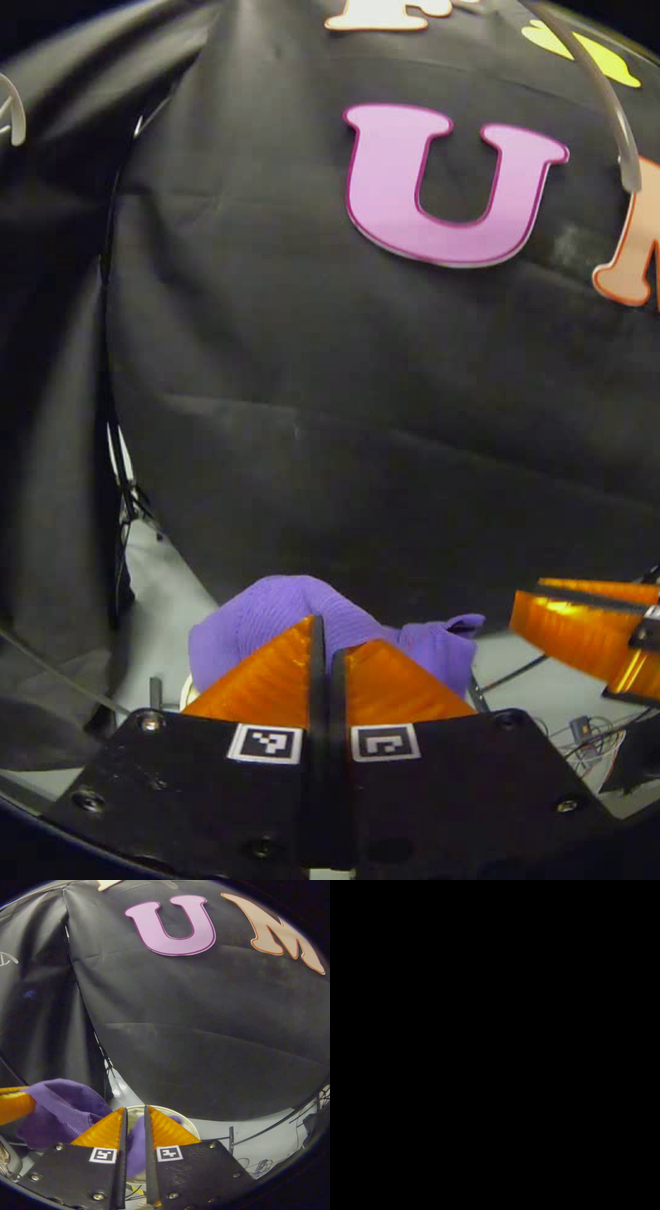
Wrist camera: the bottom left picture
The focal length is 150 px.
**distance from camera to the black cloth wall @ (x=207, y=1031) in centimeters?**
The depth is 50.9 centimetres.

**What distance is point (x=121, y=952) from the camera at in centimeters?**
The camera is 42.8 centimetres from point (x=121, y=952).

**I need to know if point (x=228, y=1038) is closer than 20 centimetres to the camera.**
nope

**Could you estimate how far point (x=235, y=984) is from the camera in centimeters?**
Depth: 38.3 centimetres.

